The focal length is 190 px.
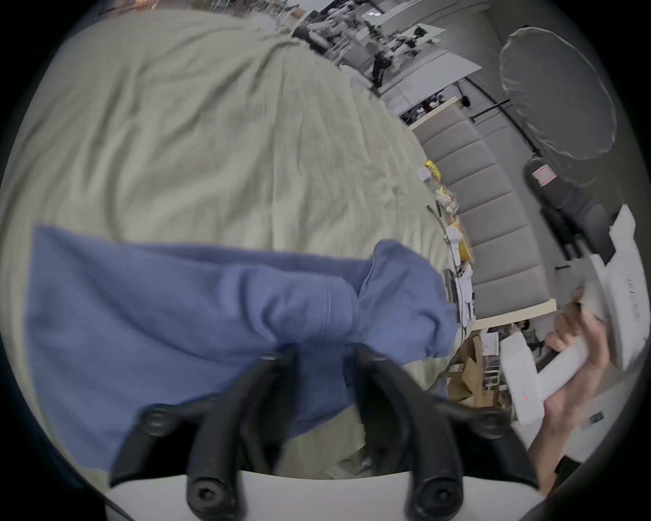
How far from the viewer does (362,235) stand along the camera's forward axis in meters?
0.243

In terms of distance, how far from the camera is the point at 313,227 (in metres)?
0.189

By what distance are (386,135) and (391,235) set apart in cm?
40.6

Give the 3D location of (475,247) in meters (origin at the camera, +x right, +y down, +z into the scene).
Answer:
(0.649, -0.060, 0.674)

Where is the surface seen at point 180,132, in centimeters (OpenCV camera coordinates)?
(-12.9, -11.5, 11.4)

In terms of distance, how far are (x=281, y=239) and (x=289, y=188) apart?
58 mm

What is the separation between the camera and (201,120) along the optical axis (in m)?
0.130

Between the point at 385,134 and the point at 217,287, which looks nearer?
the point at 217,287

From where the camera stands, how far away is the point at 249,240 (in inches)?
5.57

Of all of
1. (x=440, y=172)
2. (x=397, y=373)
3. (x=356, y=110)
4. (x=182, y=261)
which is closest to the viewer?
(x=397, y=373)

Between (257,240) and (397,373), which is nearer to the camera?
(397,373)

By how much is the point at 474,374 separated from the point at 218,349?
1.835 metres

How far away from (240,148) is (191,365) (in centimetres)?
18.3

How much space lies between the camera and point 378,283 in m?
0.199

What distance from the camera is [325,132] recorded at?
0.264 metres

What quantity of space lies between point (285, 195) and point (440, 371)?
39.9 cm

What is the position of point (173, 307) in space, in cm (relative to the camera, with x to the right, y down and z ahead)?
(-9.0, 2.7, 8.9)

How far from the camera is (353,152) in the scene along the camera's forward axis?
0.302 meters

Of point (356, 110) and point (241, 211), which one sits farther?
point (356, 110)

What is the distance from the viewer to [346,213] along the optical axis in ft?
0.764

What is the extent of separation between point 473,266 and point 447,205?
0.289 meters

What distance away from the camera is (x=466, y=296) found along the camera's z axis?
545 millimetres

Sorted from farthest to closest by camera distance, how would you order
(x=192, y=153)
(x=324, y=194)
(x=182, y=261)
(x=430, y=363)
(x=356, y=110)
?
(x=356, y=110)
(x=430, y=363)
(x=324, y=194)
(x=192, y=153)
(x=182, y=261)
